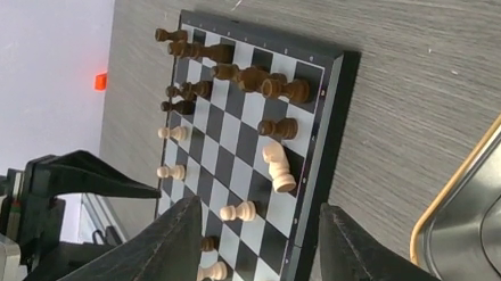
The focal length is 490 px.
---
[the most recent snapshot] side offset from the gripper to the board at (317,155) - Right 3.7 cm
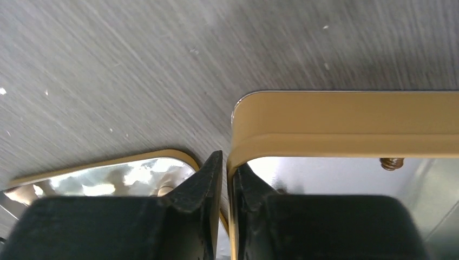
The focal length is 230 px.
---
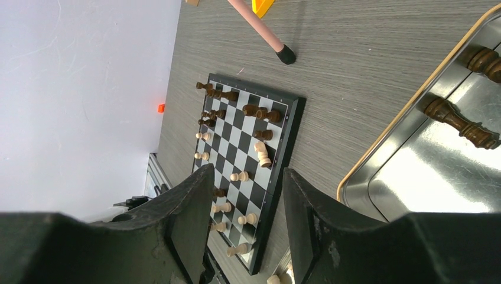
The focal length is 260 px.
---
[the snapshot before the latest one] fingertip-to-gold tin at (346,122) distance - 7.2 cm
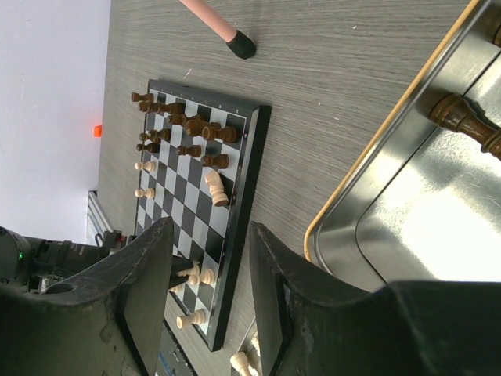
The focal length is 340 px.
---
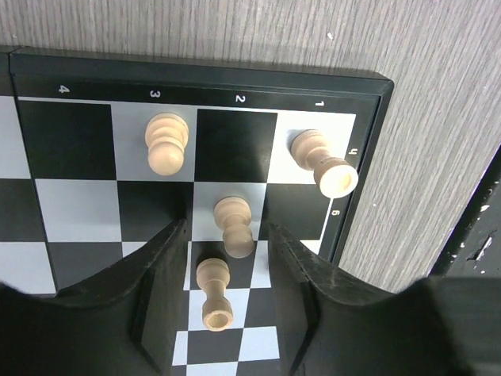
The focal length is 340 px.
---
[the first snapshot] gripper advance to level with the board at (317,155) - 13.5 cm
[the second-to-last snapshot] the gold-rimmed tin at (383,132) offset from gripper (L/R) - Right 8.7 cm
